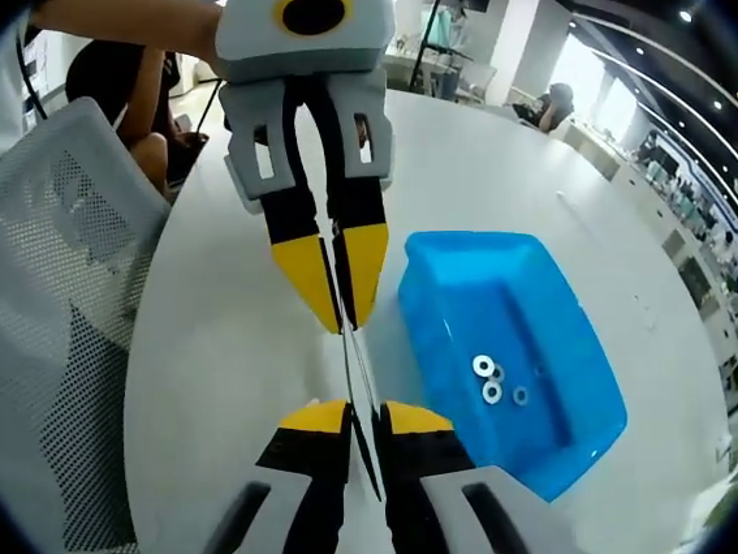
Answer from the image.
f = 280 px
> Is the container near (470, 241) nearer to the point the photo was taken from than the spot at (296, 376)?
No
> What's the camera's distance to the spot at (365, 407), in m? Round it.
0.14 m
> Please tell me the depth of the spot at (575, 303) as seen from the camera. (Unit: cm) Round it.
16 cm
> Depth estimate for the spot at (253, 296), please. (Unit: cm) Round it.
18 cm
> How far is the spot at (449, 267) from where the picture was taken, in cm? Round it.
19 cm
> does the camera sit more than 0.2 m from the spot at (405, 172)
Yes
